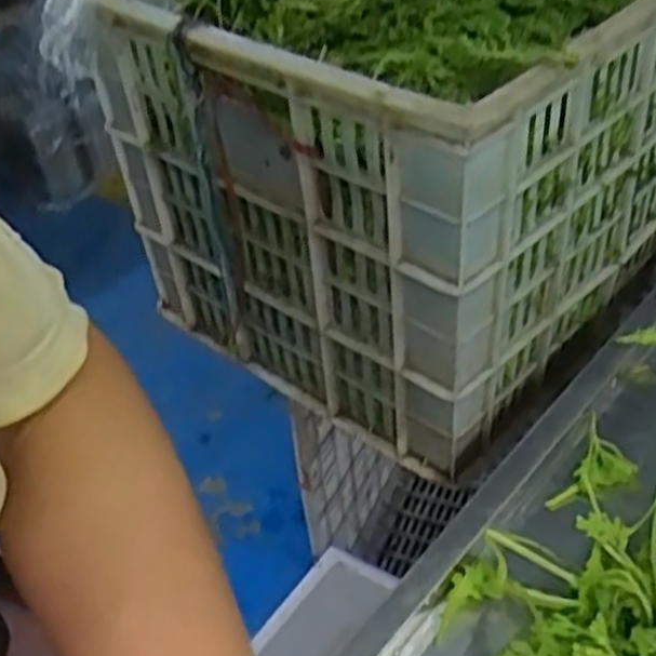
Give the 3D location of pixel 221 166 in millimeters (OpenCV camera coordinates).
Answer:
(-94, -140, 773)

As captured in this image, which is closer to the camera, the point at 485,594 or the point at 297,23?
the point at 485,594

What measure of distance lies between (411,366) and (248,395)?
40.10 inches

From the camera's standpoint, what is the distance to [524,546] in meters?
0.475

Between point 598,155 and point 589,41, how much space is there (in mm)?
121

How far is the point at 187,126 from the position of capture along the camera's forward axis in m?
0.777

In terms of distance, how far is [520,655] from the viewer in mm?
414

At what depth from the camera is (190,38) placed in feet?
2.240

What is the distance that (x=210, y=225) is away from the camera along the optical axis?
0.847 meters

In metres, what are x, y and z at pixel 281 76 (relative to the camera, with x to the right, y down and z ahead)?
(-0.034, -0.184, 0.649)

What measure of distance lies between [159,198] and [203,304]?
125mm

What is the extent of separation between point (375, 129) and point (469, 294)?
145mm

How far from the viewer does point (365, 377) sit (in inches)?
32.31

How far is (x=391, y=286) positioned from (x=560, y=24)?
285 millimetres

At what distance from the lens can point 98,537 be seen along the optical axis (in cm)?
28.3

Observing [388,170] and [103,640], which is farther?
[388,170]

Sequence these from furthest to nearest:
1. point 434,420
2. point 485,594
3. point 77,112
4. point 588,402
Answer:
point 77,112 > point 434,420 > point 588,402 > point 485,594

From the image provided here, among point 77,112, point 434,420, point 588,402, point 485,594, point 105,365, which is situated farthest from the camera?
point 77,112

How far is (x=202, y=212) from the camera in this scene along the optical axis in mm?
843

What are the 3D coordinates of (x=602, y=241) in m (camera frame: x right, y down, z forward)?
(0.255, -0.079, 0.800)

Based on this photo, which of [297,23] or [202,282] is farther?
[202,282]

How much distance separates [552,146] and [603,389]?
20.3 cm

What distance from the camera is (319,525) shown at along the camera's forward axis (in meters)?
1.272
